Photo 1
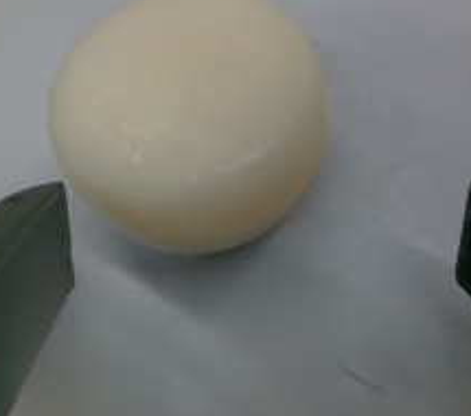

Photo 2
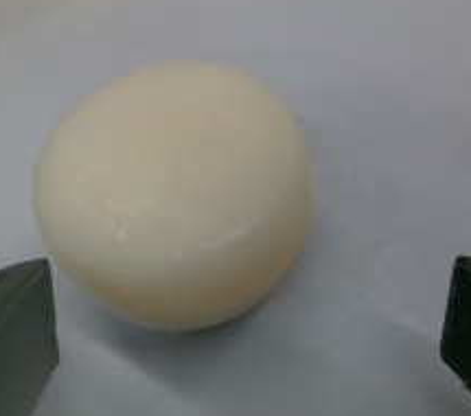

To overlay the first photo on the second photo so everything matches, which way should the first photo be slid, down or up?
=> down
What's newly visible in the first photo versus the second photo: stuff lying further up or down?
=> down
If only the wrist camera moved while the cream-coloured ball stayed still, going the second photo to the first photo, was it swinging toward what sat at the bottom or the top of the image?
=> the bottom
